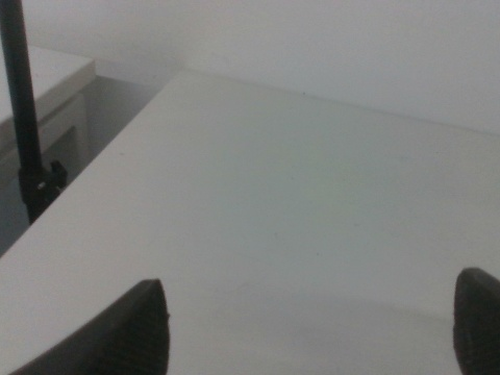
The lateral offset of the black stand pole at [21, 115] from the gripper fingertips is 23.0 centimeters to the left.
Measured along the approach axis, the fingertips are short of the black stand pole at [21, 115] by 28.1 centimeters.
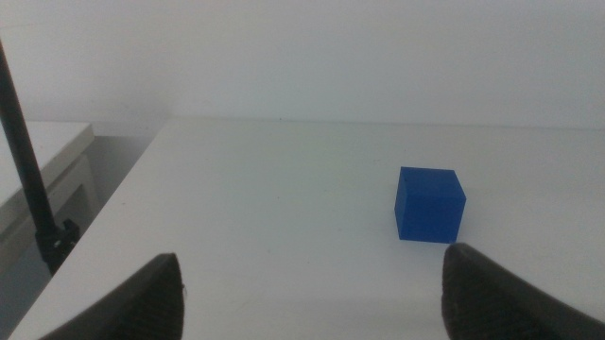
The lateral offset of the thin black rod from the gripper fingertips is 25.1 centimeters to the left.
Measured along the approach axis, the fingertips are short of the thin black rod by 26.4 centimeters.
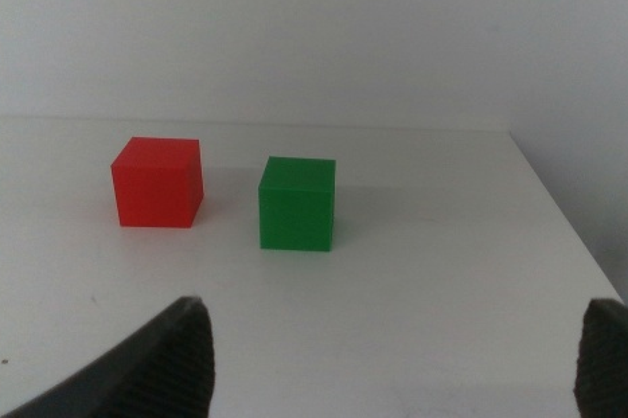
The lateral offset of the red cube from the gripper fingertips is 15.9 centimeters to the left.
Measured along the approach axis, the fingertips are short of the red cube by 31.0 centimeters.
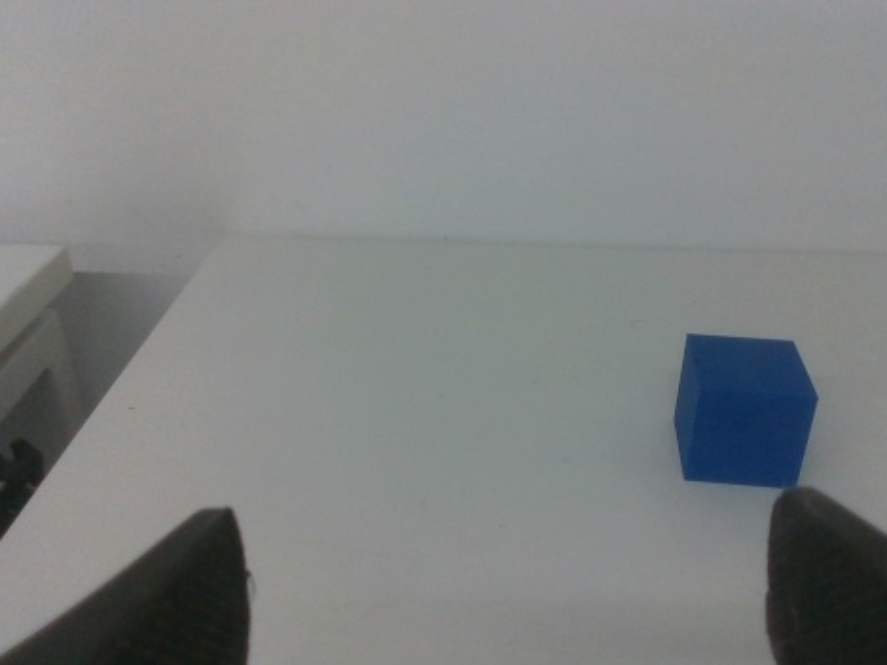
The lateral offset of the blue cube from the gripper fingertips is 10.6 centimeters to the right.
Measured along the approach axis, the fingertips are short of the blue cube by 23.2 centimeters.
